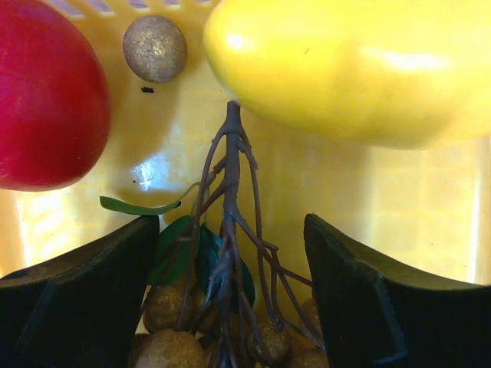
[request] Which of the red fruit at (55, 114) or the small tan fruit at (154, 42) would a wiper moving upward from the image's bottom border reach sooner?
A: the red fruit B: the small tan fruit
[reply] A: the red fruit
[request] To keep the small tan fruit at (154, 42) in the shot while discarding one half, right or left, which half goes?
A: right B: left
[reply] A: right
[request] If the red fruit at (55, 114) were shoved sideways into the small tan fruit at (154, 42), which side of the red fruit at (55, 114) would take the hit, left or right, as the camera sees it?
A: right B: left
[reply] A: right
